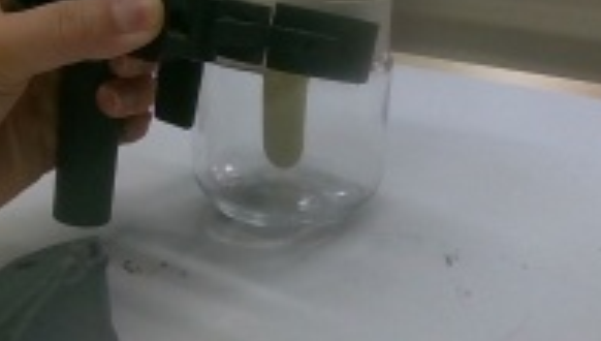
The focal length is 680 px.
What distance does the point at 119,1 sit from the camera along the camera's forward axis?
0.711 feet

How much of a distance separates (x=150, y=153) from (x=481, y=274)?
0.210 meters

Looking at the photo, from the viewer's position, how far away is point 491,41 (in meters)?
1.592

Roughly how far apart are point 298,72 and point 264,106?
0.087ft

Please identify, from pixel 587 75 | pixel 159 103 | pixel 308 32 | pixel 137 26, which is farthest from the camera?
pixel 587 75

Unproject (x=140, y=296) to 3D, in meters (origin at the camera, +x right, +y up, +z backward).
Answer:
(-0.060, -0.048, -0.257)

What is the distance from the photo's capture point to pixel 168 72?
0.255 metres

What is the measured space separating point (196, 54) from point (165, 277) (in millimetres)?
93

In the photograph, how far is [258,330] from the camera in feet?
0.761

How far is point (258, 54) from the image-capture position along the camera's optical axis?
23.6cm

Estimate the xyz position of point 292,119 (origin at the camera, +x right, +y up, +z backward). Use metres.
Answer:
(-0.002, 0.019, -0.263)

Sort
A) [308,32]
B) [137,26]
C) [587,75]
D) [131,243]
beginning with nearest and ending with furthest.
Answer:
[137,26]
[308,32]
[131,243]
[587,75]

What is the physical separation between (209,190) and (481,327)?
131 mm

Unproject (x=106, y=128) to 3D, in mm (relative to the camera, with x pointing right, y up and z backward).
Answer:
(-76, 16, -276)

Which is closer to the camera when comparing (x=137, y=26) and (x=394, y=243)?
(x=137, y=26)

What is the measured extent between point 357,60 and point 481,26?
1443mm

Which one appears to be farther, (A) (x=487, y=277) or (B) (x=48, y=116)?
(B) (x=48, y=116)

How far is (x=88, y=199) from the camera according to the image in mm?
282

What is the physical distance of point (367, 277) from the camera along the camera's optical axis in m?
0.256

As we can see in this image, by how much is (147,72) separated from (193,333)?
103 mm

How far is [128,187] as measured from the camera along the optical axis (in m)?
0.349

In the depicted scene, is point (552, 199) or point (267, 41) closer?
point (267, 41)

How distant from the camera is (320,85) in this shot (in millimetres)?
259
